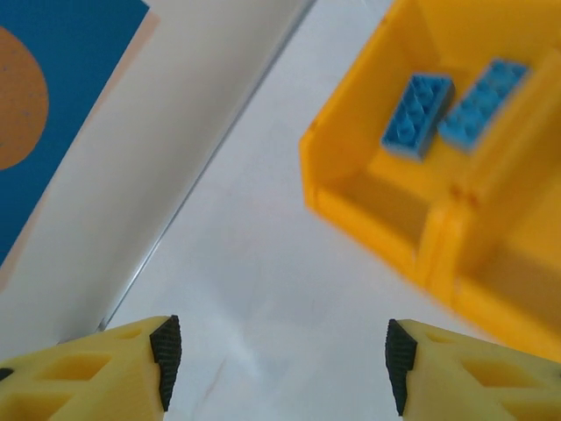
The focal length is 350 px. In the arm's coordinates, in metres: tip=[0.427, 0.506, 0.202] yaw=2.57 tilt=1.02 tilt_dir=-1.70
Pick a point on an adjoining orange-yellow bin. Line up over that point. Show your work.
Adjoining orange-yellow bin: at (465, 223)
Spot straight below the gripper: (438, 350)
Offset right in the picture ≈ 0.039 m
Offset up in the picture ≈ 0.057 m
Picture right, in the arm's axes = (cos(yaw), sin(yaw)) = (cos(2.57), sin(2.57)) = (-0.841, 0.541)
Picture up, in the arm's axes = (-sin(yaw), cos(yaw)) = (-0.541, -0.841)
Move = offset right × picture right + offset up × picture up = 0.039 × (-0.841, 0.541) + 0.057 × (-0.541, -0.841) = (-0.064, -0.027) m
New position = tip + move = (0.427, 0.506) + (-0.064, -0.027) = (0.363, 0.479) m
Distance to move = √((-0.064)² + (-0.027)²) = 0.069 m
Lined up before the move (within 0.02 m)? 0.069 ≥ 0.02, so no
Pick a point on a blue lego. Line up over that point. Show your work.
Blue lego: at (468, 118)
Spot straight below the gripper: (438, 350)
Offset right in the picture ≈ 0.050 m
Offset up in the picture ≈ 0.149 m
Picture right, in the arm's axes = (cos(yaw), sin(yaw)) = (cos(2.57), sin(2.57)) = (-0.841, 0.541)
Picture up, in the arm's axes = (-sin(yaw), cos(yaw)) = (-0.541, -0.841)
Move = offset right × picture right + offset up × picture up = 0.050 × (-0.841, 0.541) + 0.149 × (-0.541, -0.841) = (-0.123, -0.098) m
New position = tip + move = (0.427, 0.506) + (-0.123, -0.098) = (0.304, 0.408) m
Distance to move = √((-0.123)² + (-0.098)²) = 0.157 m
Lined up before the move (within 0.02 m)? 0.157 ≥ 0.02, so no
